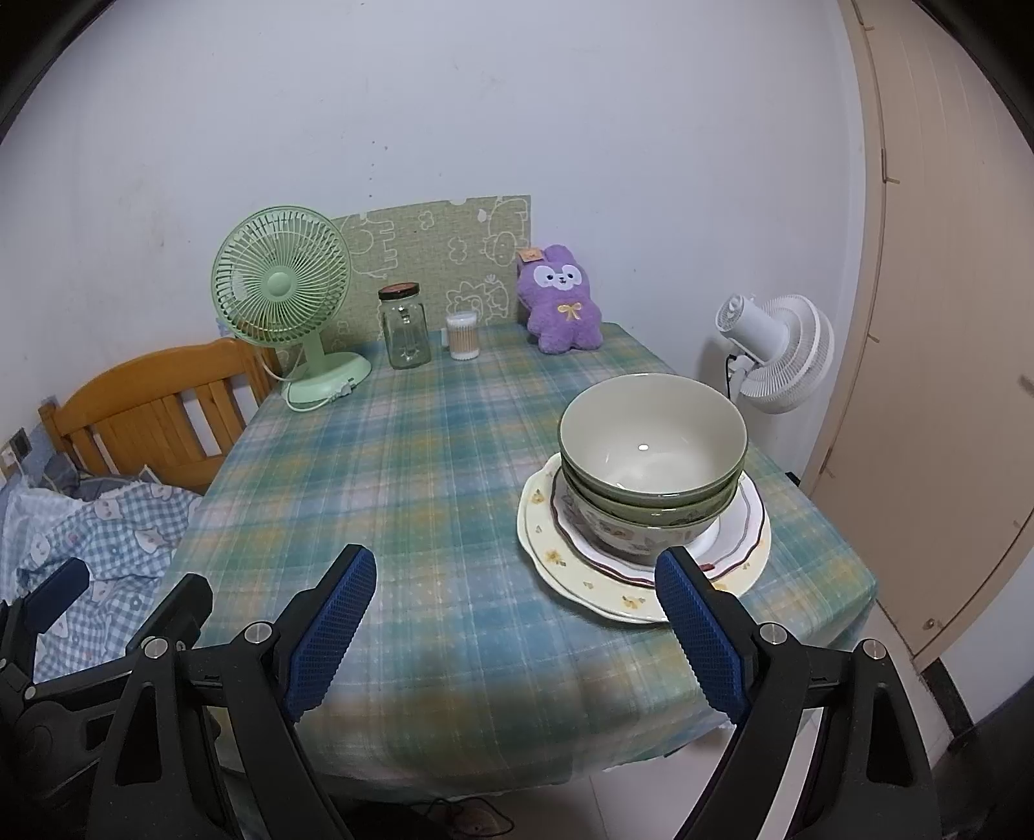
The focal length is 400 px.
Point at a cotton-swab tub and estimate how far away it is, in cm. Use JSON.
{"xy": [463, 336], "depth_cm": 66.5}
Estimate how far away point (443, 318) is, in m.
0.774
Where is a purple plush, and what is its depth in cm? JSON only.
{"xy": [563, 301], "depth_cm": 66.6}
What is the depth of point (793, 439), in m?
1.195
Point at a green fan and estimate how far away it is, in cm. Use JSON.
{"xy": [285, 291], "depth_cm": 45.8}
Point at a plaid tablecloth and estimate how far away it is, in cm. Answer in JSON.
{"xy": [421, 453], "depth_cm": 46.4}
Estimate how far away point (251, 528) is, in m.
0.360
